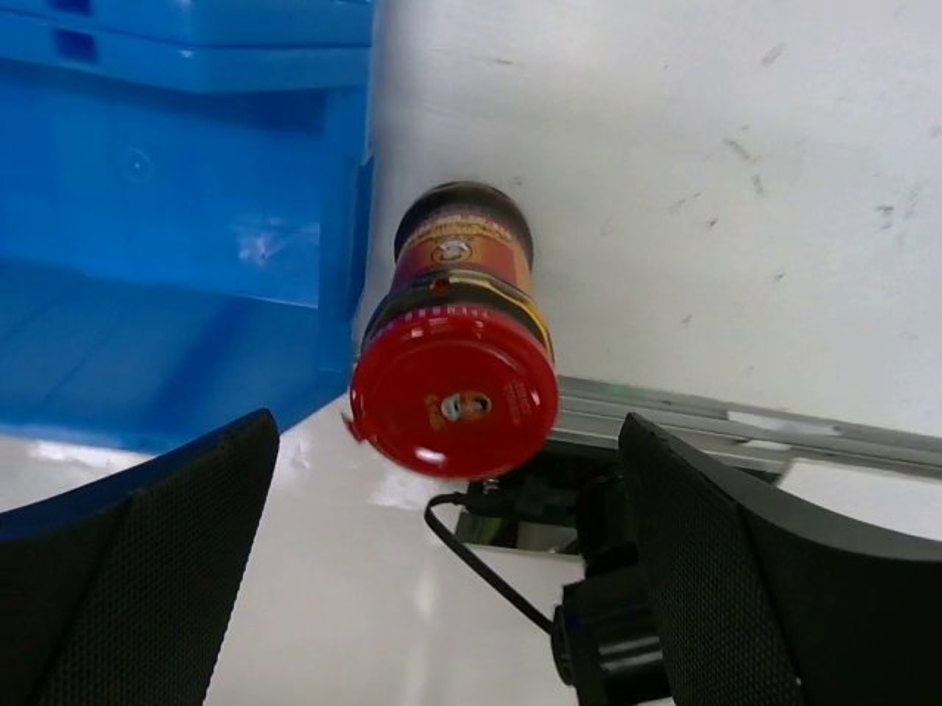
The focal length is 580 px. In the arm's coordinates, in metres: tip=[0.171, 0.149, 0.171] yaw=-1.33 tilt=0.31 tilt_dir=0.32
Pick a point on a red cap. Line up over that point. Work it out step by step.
Red cap: at (452, 389)
Spot straight below the gripper: (453, 367)
Error right in the image ≈ -0.001 m
Error up in the image ≈ -0.008 m
Image right, in the arm's axes = (cos(yaw), sin(yaw)) = (cos(-1.33), sin(-1.33)) = (0.238, -0.971)
Image up, in the arm's axes = (-sin(yaw), cos(yaw)) = (0.971, 0.238)
Move = error right · image right + error up · image up = -0.001 · (0.238, -0.971) + (-0.008) · (0.971, 0.238) = (-0.008, -0.001) m
New position = tip + move = (0.171, 0.149) + (-0.008, -0.001) = (0.163, 0.148) m
Length of the move = √((-0.008)² + (-0.001)²) = 0.008 m
Lined up before the move (within 0.02 m)? 0.008 < 0.02, so yes
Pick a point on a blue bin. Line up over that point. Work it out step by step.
Blue bin: at (184, 206)
Spot straight below the gripper: (453, 367)
Error right in the image ≈ -0.140 m
Error up in the image ≈ 0.005 m
Image right, in the arm's axes = (cos(yaw), sin(yaw)) = (cos(-1.33), sin(-1.33)) = (0.238, -0.971)
Image up, in the arm's axes = (-sin(yaw), cos(yaw)) = (0.971, 0.238)
Move = error right · image right + error up · image up = -0.140 · (0.238, -0.971) + 0.005 · (0.971, 0.238) = (-0.028, 0.137) m
New position = tip + move = (0.171, 0.149) + (-0.028, 0.137) = (0.143, 0.286) m
Length of the move = √((-0.028)² + 0.137²) = 0.140 m
Lined up before the move (within 0.02 m)? 0.140 ≥ 0.02, so no
